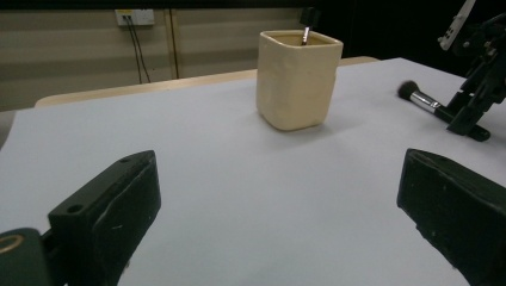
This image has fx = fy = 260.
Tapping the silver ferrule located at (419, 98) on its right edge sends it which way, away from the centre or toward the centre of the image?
toward the centre
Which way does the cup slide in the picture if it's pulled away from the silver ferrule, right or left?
left
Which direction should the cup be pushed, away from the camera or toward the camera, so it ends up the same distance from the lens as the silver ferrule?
away from the camera
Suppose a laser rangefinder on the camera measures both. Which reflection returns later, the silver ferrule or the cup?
the silver ferrule
